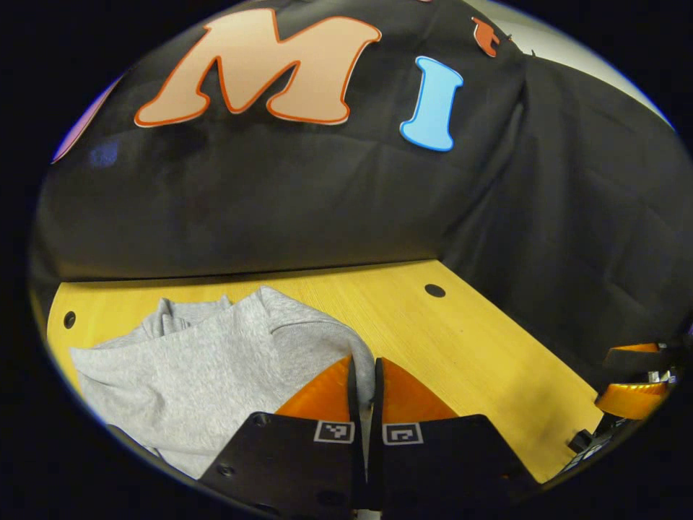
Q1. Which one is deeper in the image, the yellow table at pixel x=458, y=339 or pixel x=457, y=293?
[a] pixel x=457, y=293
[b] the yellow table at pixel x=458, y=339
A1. [a] pixel x=457, y=293

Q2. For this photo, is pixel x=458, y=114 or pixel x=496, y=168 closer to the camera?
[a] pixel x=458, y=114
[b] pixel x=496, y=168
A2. [a] pixel x=458, y=114

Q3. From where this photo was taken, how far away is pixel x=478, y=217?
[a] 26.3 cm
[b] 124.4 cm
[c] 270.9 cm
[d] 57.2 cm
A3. [d] 57.2 cm

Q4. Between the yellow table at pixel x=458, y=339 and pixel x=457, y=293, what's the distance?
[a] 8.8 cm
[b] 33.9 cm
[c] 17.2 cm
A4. [c] 17.2 cm

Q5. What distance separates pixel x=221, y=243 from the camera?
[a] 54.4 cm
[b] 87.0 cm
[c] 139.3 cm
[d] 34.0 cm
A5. [d] 34.0 cm

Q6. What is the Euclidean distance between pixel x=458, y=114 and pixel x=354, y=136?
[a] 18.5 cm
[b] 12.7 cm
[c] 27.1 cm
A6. [c] 27.1 cm

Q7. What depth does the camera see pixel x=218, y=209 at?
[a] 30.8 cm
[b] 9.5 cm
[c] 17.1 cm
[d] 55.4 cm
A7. [a] 30.8 cm

